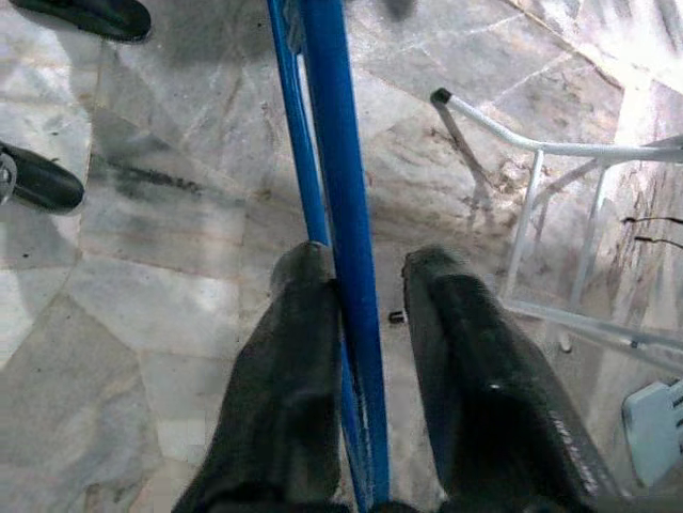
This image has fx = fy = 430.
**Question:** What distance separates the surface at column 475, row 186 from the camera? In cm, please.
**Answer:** about 98.7 cm

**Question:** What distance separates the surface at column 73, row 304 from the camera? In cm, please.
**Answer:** about 72.2 cm

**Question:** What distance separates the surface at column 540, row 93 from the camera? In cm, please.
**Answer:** about 103.9 cm

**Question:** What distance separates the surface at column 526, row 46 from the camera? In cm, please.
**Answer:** about 100.4 cm

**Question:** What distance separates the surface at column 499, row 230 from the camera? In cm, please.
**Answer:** about 103.1 cm

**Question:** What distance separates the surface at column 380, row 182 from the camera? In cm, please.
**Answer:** about 89.1 cm

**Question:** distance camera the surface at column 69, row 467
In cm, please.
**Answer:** about 75.4 cm

